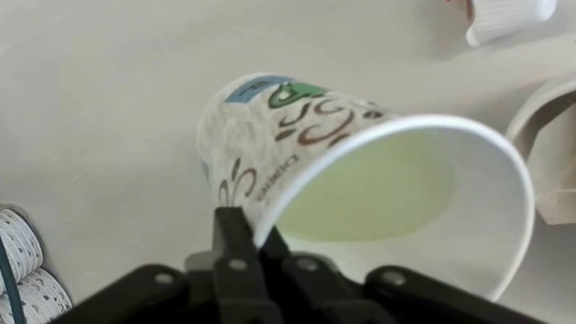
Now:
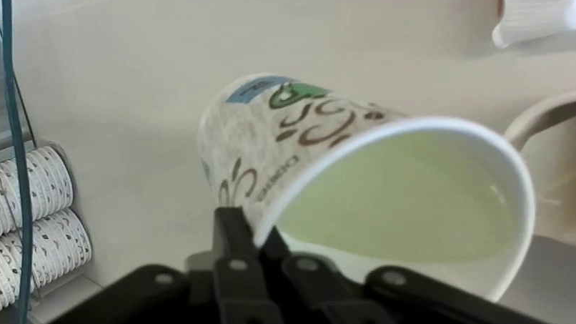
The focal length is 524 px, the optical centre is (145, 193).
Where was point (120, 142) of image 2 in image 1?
[86, 193]
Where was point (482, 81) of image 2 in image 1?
[458, 80]
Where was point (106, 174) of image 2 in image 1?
[75, 226]
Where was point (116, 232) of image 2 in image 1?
[96, 283]
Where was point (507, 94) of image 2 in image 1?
[486, 88]
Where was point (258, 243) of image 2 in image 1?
on the gripper
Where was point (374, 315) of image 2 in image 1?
on the gripper
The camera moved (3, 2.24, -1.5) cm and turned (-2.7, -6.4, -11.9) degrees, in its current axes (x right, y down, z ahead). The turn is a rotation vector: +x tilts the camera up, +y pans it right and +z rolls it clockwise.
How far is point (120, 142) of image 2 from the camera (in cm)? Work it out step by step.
In image 1: (86, 193)
Lens distortion: small
With the camera's turn undone = (86, 193) rotated by (2.7, 6.4, 11.9) degrees = (148, 162)
Disparity in x = 148 - 120 = 28 px
Pixels from centre = 148 - 145 = 3 px
Depth = (focal length * move right - pixels from centre * move ahead) / disparity = (524 * 3 - 3 * (-1.5)) / 28 = (1572 - (-4.5)) / 28 = 1576.5 / 28 = 56.3 cm
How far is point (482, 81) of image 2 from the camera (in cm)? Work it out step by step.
In image 1: (458, 80)
Lens distortion: small
With the camera's turn undone = (458, 80) rotated by (2.7, 6.4, 11.9) degrees = (568, 124)
Disparity in x = 568 - 482 = 86 px
Pixels from centre = 568 - 145 = 423 px
Depth = (focal length * move right - pixels from centre * move ahead) / disparity = (524 * 3 - 423 * (-1.5)) / 86 = (1572 - (-634.5)) / 86 = 2206.5 / 86 = 25.7 cm
